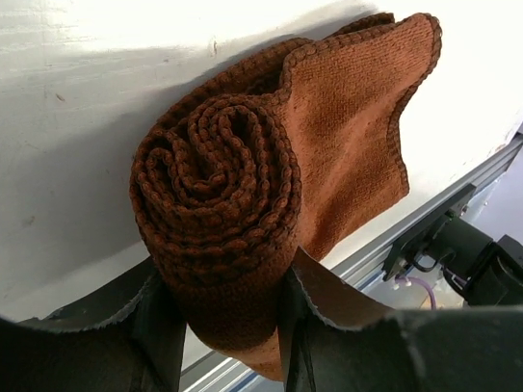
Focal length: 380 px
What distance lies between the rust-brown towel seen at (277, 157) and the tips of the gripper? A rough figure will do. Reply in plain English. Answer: Roughly 5 centimetres.
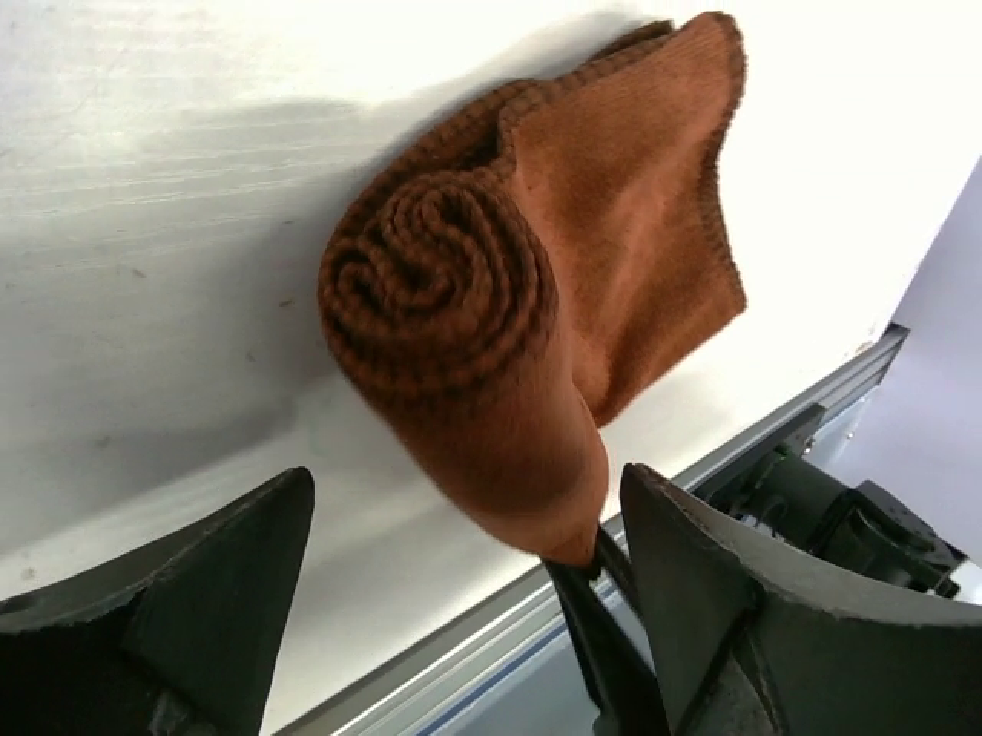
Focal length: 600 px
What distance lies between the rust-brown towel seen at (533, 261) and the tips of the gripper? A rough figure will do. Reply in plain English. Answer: Roughly 6 centimetres.
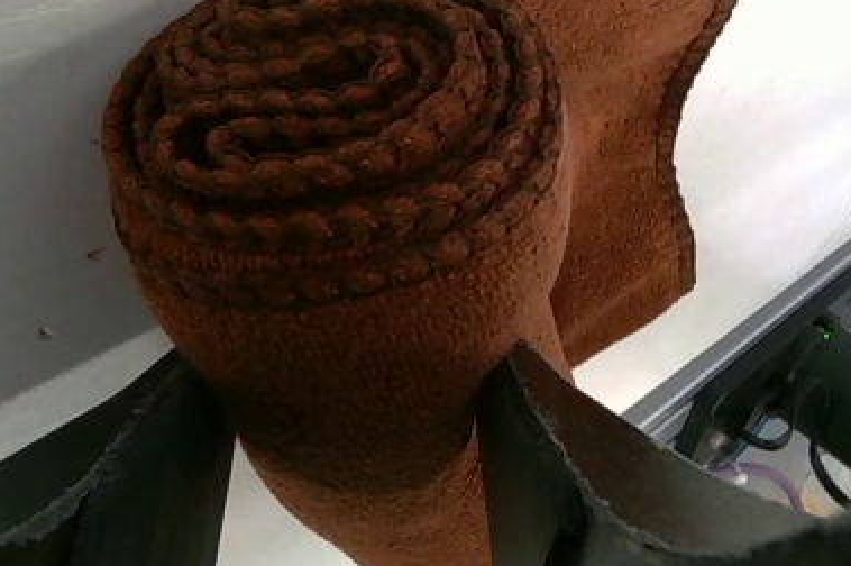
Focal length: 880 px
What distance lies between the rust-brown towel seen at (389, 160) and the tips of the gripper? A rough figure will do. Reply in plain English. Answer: Roughly 6 centimetres.
